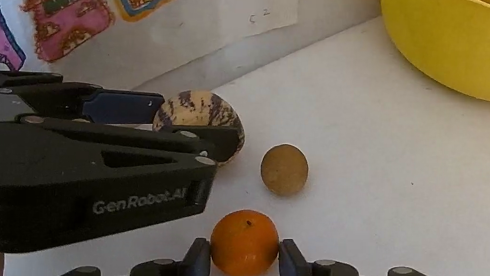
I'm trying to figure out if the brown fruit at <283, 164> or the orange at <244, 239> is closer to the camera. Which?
the orange
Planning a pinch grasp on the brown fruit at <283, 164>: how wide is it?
about 1.0 inches
